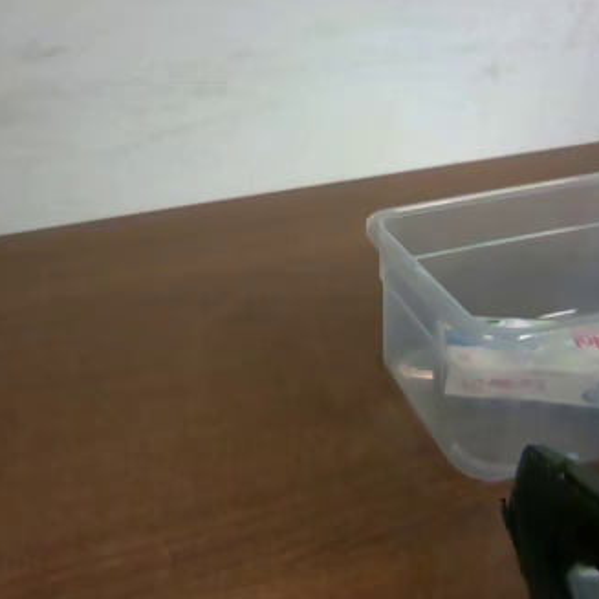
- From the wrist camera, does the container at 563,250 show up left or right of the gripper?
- right
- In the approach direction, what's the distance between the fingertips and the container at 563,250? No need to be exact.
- 28 cm
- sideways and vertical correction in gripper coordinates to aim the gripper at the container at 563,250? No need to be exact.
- right: 22 cm, down: 8 cm
